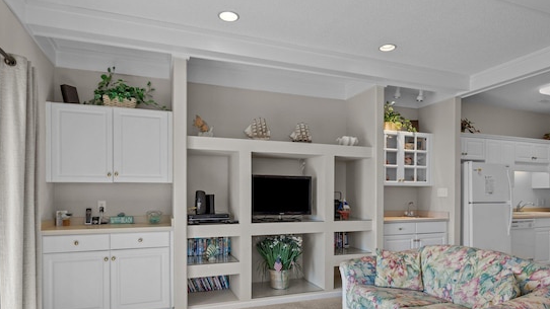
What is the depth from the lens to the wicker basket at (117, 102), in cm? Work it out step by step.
Edges: (102, 100), (137, 104)
Real size across the view ≈ 34.0 cm
Size in the image = √((137 - 102)² + (104 - 100)²) = 35 px
Focal length ≈ 360 px
Distance = focal length × real size / size in the image = 360 × 34.0 / 35 = 349.7 cm
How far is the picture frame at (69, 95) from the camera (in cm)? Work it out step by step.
Edges: (59, 85), (79, 103)
Real size across the view ≈ 25.4 cm
Size in the image = √((79 - 59)² + (103 - 85)²) = 27 px
Distance = focal length × real size / size in the image = 360 × 25.4 / 27 = 338.7 cm
